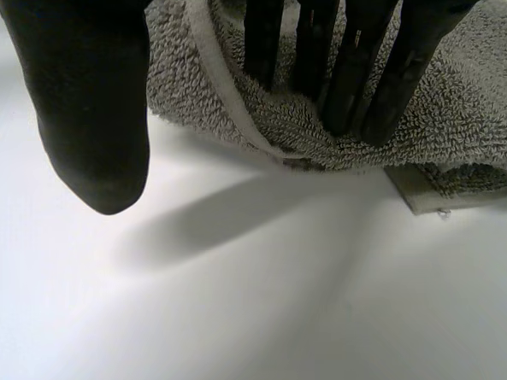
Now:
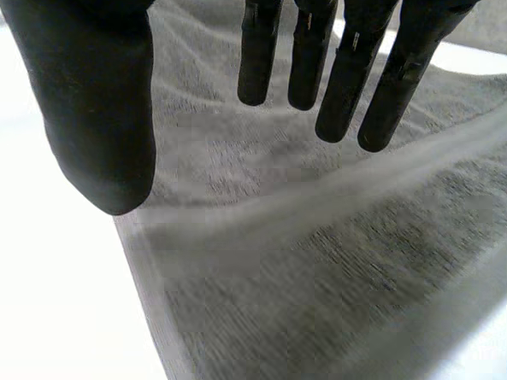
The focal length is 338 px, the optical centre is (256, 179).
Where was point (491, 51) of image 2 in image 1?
out of view
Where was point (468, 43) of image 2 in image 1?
out of view
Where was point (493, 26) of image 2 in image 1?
out of view
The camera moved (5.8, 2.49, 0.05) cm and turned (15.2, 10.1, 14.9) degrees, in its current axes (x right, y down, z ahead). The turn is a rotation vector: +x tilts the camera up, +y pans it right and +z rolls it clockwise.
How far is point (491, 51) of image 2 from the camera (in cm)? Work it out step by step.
Same point in image 1: out of view, so can't triangulate
Depth: about 56.5 cm
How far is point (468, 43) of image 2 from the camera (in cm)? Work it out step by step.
Same point in image 1: out of view, so can't triangulate
Depth: about 58.1 cm
